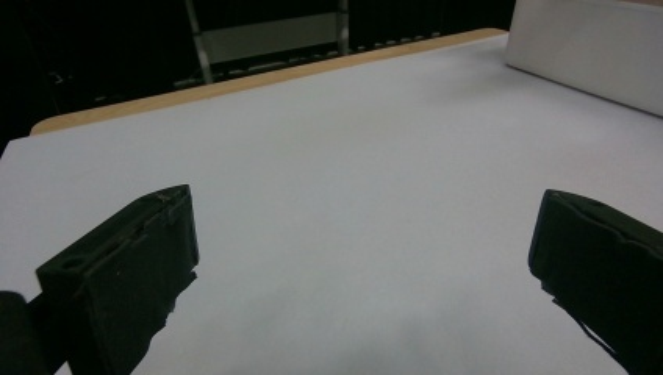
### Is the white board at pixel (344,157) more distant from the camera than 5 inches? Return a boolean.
True

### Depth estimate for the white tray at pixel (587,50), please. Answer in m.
0.37 meters.

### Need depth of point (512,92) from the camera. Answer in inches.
16 inches.

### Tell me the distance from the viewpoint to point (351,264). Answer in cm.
21 centimeters.

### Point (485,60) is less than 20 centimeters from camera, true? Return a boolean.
False

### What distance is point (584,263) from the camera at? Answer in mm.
74 millimeters.

